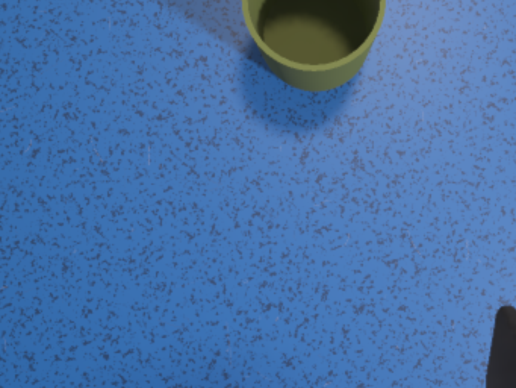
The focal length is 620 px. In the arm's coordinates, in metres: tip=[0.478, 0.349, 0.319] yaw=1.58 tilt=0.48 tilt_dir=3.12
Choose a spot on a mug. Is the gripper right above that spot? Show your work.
Mug: at (312, 3)
Spot straight below the gripper: (292, 203)
Offset right in the image ~ 0.010 m
Offset up in the image ~ 0.131 m
Image right, in the arm's axes = (cos(yaw), sin(yaw)) = (cos(1.58), sin(1.58)) = (-0.009, 1.000)
Image up, in the arm's axes = (-sin(yaw), cos(yaw)) = (-1.000, -0.009)
Move = offset right * image right + offset up * image up = 0.010 * (-0.009, 1.000) + 0.131 * (-1.000, -0.009) = (-0.131, 0.009) m
Goal = tip + move = (0.478, 0.349) + (-0.131, 0.009) = (0.347, 0.358) m
Distance to move = sqrt((-0.131)**2 + 0.009**2) = 0.131 m
Lined up (within 0.02 m)? 0.131 >= 0.02, so no
